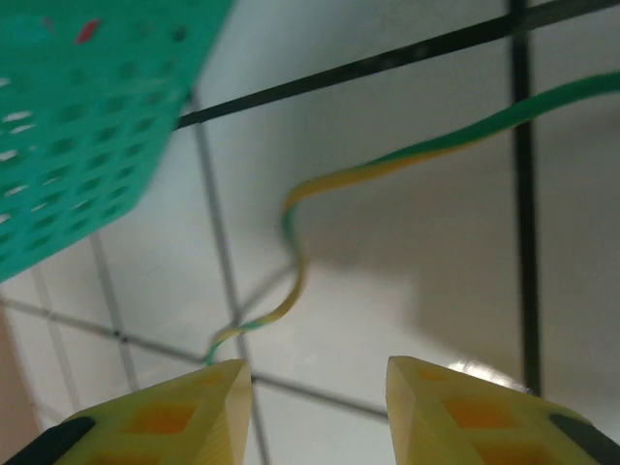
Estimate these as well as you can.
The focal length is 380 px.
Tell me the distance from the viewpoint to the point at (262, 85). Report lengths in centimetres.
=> About 11.4 centimetres.
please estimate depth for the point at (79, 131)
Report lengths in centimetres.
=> Somewhere near 9.8 centimetres.
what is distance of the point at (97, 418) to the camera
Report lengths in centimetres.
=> 6.4 centimetres from the camera.
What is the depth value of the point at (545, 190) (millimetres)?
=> It's roughly 79 millimetres from the lens.
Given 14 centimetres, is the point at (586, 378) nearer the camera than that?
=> Yep
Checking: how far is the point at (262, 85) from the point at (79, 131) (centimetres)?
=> approx 5.1 centimetres
